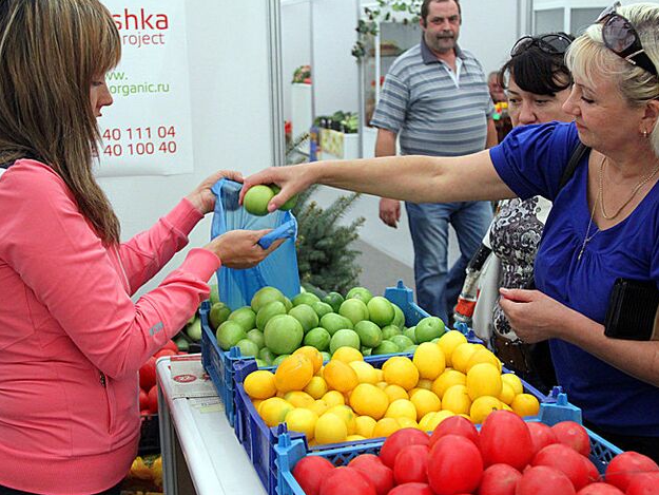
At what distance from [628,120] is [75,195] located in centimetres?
109

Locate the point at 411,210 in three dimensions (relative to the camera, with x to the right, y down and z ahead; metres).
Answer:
(0.50, -0.22, 4.96)

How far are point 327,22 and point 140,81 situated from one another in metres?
7.19

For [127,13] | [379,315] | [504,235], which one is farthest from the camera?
[127,13]

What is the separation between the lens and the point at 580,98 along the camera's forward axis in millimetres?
1682

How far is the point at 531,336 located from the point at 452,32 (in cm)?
342

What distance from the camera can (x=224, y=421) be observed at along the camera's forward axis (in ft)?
6.04

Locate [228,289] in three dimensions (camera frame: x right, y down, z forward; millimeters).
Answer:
(-265, 111, 2154)

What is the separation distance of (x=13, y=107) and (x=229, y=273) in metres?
0.77

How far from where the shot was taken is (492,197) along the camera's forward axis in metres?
2.11

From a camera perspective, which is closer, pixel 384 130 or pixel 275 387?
pixel 275 387

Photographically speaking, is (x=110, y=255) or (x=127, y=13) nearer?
(x=110, y=255)

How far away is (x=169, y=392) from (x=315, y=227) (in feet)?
5.58

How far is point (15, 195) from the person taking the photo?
144 cm

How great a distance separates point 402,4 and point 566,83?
18.2ft

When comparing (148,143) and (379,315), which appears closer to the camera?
(379,315)

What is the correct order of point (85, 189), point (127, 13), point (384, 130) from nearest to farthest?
point (85, 189) → point (127, 13) → point (384, 130)

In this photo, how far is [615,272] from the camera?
1642mm

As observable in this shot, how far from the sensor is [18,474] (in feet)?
5.31

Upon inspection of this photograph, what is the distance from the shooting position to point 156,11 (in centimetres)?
320

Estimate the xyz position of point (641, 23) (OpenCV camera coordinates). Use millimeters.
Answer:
(598, -428, 1572)

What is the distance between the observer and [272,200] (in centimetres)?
203

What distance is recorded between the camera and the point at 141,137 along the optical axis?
3255 mm
